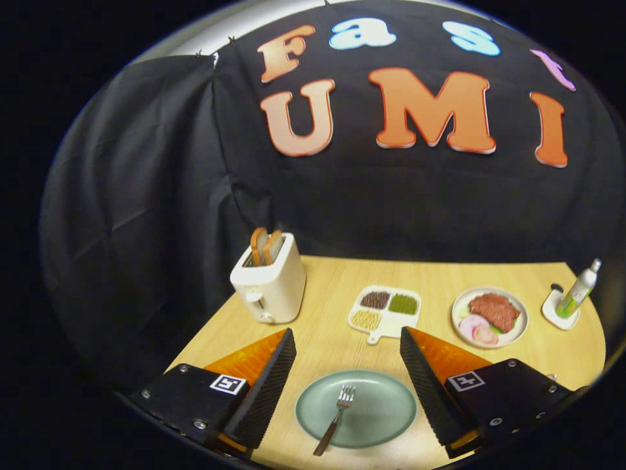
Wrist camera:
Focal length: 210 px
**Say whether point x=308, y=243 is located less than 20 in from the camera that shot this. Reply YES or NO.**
NO

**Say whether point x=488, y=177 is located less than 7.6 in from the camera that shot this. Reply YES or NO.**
NO

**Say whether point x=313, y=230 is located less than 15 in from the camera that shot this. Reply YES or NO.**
NO

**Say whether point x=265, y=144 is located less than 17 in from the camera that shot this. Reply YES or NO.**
NO

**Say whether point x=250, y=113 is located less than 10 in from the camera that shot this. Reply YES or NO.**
NO

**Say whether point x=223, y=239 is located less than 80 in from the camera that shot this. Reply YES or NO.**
YES

